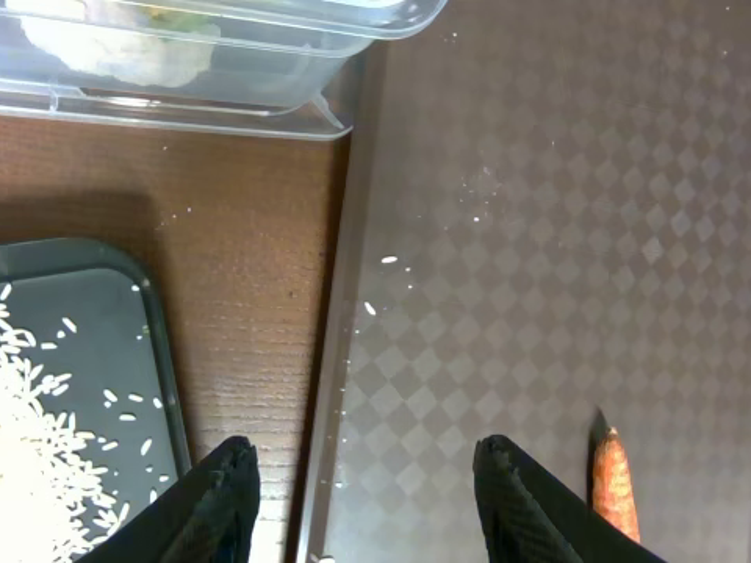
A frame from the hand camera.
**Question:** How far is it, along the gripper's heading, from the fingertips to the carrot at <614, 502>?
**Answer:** 4.1 in

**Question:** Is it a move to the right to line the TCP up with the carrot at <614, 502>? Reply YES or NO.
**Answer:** YES

